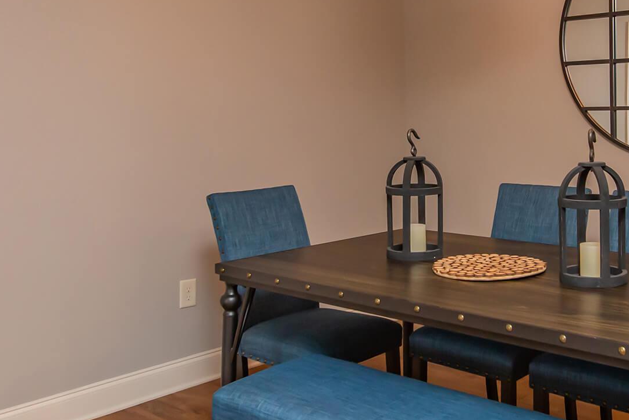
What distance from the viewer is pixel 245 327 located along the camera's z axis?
9.41 ft

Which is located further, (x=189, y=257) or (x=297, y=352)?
(x=189, y=257)

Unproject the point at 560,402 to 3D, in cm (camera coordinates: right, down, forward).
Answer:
(101, 79, 312)

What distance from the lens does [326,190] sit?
4160mm

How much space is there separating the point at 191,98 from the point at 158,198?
0.47 m

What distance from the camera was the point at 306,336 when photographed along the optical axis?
2694 millimetres

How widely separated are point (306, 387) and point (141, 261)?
155cm

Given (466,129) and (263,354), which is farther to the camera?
(466,129)

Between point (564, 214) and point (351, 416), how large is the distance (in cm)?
78

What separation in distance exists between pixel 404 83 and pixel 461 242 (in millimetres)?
1930

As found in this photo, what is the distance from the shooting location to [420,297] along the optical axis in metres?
2.00

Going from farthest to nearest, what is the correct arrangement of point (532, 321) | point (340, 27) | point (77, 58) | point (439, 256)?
1. point (340, 27)
2. point (77, 58)
3. point (439, 256)
4. point (532, 321)

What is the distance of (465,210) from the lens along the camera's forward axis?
167 inches

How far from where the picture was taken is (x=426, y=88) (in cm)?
438

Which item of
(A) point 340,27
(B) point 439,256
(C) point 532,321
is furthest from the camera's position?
(A) point 340,27

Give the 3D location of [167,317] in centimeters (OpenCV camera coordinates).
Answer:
(-62, 46, 359)

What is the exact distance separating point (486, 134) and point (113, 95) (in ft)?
6.18

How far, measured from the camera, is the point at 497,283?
210 cm

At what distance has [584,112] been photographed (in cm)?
356

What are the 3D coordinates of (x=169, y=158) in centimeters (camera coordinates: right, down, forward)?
(-62, -23, 353)

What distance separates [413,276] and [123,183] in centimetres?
161

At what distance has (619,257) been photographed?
81.4 inches

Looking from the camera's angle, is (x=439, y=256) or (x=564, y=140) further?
(x=564, y=140)
